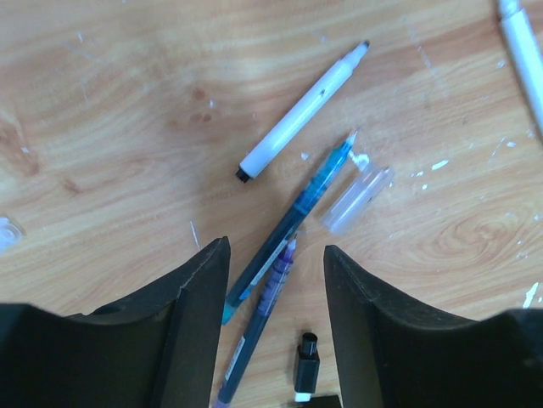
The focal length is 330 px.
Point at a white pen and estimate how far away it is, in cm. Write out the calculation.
Pixel: (283, 132)
Endpoints: (239, 179), (369, 41)
Size in the image = sqrt((369 - 239)**2 + (179 - 41)**2) = 190 px
True size ~ 8.8 cm
Depth = focal length * true size / size in the image = 330 * 8.8 / 190 = 15.3 cm
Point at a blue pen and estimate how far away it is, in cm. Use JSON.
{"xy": [249, 278], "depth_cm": 17.7}
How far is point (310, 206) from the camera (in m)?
0.17
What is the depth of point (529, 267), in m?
0.19
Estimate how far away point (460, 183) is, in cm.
17.3
